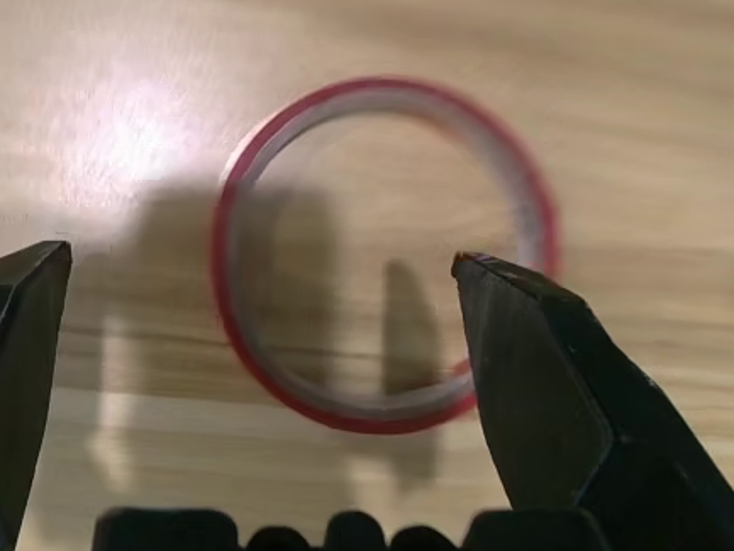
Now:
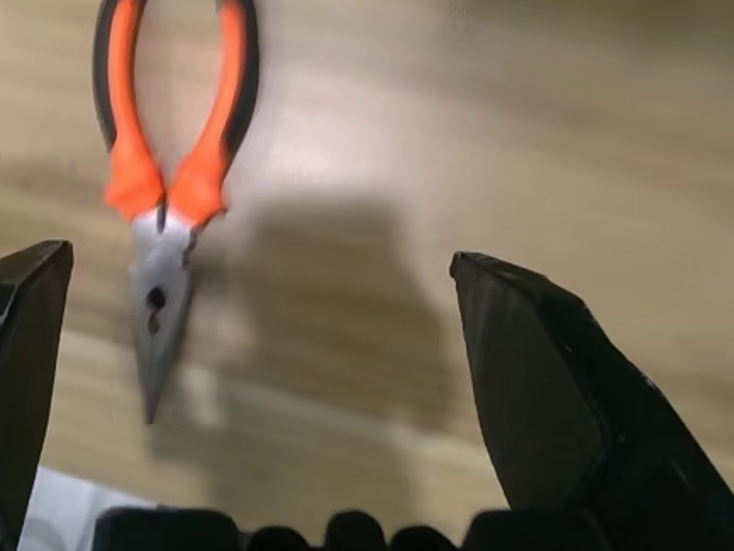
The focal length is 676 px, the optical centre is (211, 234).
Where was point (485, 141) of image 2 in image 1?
out of view
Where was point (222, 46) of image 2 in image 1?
out of view
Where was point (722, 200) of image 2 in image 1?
[323, 1]
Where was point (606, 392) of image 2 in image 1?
on the gripper
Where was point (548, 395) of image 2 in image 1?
on the gripper
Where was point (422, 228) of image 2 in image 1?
out of view
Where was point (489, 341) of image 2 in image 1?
on the gripper
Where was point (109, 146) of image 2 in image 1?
out of view
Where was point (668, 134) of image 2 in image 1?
out of view
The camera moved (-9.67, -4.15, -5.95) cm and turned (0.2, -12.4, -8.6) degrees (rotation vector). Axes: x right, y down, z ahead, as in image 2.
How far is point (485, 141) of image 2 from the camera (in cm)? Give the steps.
In image 1: out of view, so can't triangulate
Depth by eye ~ 23.8 cm
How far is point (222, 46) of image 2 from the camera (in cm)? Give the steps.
In image 1: out of view, so can't triangulate
Depth by eye ~ 25.3 cm
